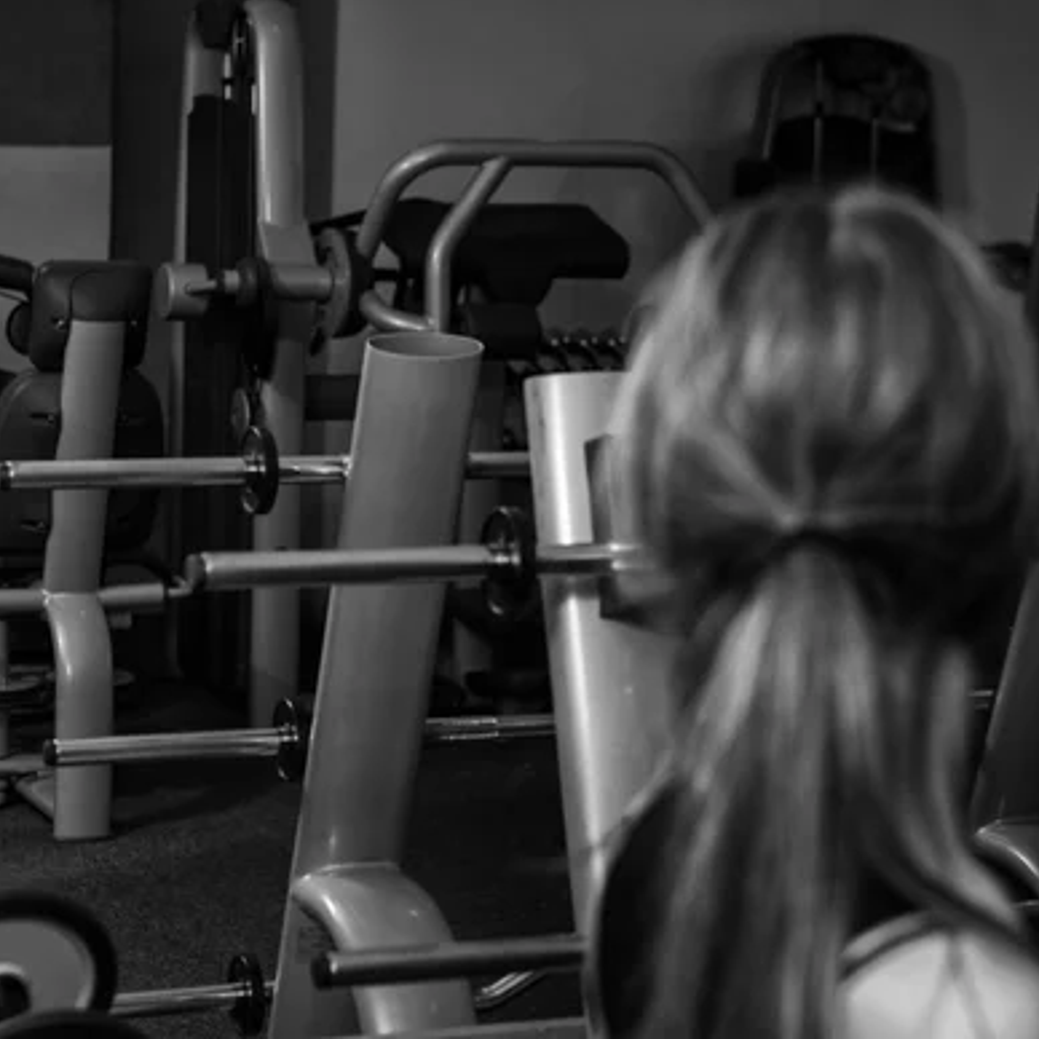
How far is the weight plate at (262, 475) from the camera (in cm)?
207.8
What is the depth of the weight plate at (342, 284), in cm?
414.5
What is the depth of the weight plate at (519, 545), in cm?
168.8
